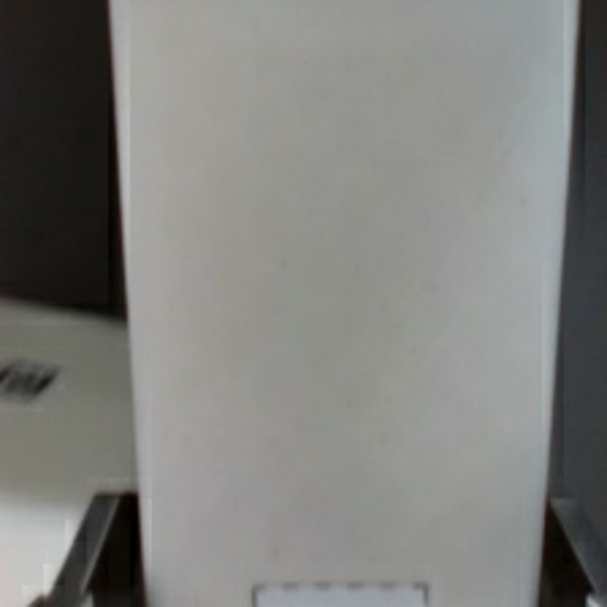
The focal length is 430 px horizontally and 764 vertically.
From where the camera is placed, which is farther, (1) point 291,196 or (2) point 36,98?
(2) point 36,98

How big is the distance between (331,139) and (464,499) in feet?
0.127

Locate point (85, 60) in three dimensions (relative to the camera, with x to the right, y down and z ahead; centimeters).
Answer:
(-12.1, -7.3, 23.4)

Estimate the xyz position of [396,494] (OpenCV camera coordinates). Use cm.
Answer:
(1.4, 1.8, 6.9)

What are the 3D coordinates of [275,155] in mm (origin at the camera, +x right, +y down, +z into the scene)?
(-5, -12, 62)

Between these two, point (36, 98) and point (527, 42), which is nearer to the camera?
point (527, 42)

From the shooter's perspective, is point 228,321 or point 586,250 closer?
point 228,321

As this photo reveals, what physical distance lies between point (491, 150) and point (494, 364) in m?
0.018

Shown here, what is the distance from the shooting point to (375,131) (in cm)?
6.2

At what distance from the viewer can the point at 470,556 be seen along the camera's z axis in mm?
71

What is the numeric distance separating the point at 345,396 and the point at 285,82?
2.8cm

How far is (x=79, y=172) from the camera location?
239 millimetres

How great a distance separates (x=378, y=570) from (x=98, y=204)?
0.722ft

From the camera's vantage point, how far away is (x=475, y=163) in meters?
0.062

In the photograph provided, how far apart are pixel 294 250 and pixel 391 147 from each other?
17 millimetres

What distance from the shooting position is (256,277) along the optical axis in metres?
0.064

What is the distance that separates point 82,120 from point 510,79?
0.236 metres

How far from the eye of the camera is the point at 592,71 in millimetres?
246

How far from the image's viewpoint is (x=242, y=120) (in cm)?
6.2

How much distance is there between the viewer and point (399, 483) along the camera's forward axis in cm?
6.9

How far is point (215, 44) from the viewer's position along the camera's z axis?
0.060m
